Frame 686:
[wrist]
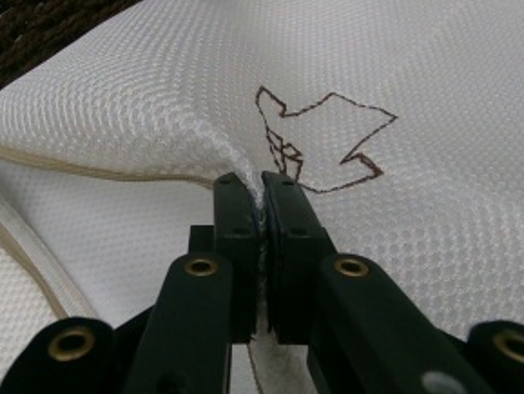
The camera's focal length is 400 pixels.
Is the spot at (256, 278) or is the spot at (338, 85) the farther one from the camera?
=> spot at (338, 85)
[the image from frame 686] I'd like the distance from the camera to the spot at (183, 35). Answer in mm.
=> 171
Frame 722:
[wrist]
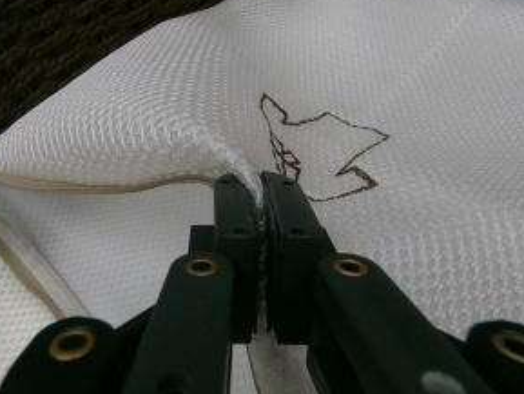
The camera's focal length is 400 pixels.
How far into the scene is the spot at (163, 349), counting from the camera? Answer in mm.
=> 53
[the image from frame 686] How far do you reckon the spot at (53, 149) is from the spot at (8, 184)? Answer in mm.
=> 43
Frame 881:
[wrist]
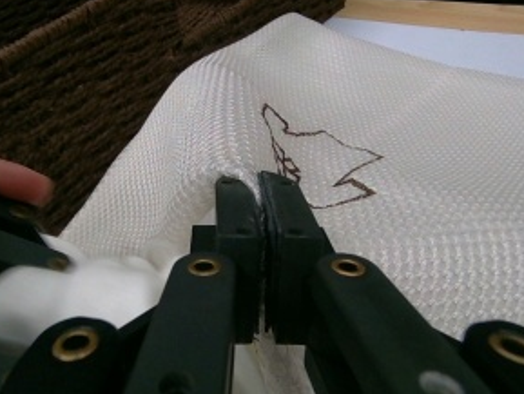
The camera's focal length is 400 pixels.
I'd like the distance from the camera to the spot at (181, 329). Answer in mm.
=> 57
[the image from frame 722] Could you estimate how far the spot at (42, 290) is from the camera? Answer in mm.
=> 153
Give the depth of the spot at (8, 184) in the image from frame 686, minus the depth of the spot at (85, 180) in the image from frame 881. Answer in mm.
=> -90
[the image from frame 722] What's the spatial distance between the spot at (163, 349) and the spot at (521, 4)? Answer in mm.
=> 303
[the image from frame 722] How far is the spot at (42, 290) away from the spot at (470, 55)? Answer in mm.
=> 260
